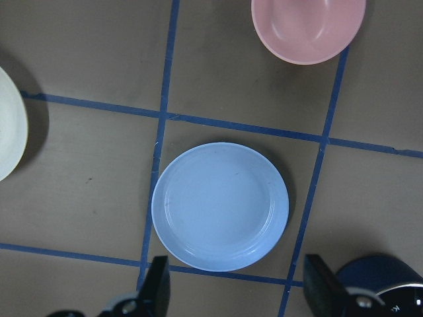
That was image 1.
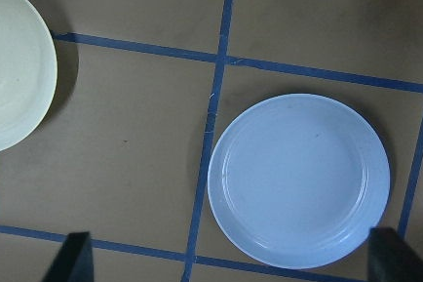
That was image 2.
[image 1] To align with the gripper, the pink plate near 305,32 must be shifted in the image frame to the left.
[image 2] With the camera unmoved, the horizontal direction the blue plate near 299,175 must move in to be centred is left.
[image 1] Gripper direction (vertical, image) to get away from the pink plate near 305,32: down.
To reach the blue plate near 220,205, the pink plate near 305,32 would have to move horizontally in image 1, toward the left.
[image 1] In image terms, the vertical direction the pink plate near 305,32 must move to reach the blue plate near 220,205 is down.
